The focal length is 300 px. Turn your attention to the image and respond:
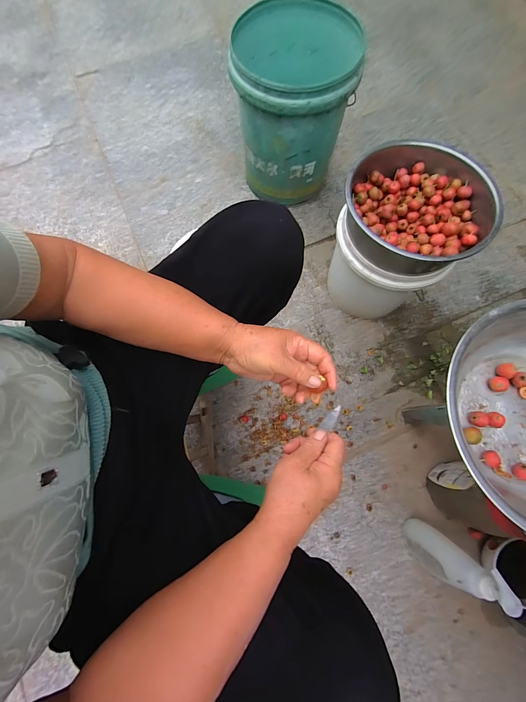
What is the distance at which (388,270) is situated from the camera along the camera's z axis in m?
0.622

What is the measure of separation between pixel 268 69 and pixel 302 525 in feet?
3.699

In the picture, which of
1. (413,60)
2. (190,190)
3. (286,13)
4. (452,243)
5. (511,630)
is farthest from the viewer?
(413,60)

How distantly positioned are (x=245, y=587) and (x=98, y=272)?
33.9 cm

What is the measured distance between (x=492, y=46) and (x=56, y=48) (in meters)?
1.785

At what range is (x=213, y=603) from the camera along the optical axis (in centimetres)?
25.0

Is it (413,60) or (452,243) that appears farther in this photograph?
(413,60)

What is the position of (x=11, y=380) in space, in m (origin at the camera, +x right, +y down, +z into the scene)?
(-0.186, 0.022, 0.219)

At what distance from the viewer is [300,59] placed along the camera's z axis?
83.1 centimetres

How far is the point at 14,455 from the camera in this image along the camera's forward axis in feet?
0.679

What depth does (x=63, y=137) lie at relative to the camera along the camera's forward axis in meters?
1.069

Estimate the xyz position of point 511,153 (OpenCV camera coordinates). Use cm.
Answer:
(87.8, -69.6, 104.8)

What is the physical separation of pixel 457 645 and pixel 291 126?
122.9cm

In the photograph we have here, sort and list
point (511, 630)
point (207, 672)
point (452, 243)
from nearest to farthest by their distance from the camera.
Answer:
point (207, 672), point (452, 243), point (511, 630)

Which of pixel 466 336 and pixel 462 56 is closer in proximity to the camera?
pixel 466 336

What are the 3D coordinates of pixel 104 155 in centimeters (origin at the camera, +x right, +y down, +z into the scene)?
(-56.4, -69.4, 105.5)

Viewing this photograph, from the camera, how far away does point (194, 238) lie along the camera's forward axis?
1.343ft

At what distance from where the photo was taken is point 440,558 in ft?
1.844

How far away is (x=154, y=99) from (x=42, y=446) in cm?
141.1

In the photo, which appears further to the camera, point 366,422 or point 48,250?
point 366,422

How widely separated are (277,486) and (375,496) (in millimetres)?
552

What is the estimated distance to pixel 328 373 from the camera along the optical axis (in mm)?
367

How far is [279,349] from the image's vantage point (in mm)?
339
